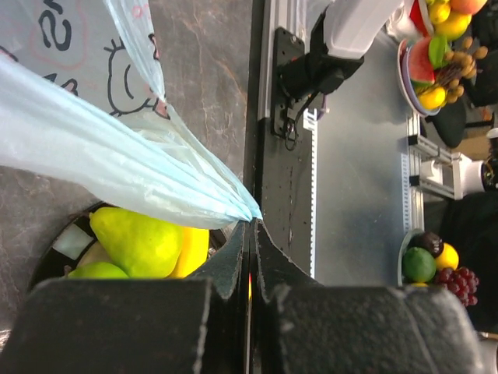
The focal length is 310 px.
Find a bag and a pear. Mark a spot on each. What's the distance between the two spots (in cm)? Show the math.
Bag: at (469, 226), depth ≈ 84.5 cm
Pear: at (141, 243), depth ≈ 27.6 cm
Difference across the image ≈ 71.0 cm
Depth difference = 84.5 − 27.6 = 56.9 cm
Straight-line distance = √(difference across the image² + depth difference²) = √(71.0² + 56.9²) = 91.0 cm
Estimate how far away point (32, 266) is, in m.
0.283
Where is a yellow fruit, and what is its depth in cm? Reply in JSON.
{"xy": [448, 257], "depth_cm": 69.6}
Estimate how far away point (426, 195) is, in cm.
85.8
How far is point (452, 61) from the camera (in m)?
0.741
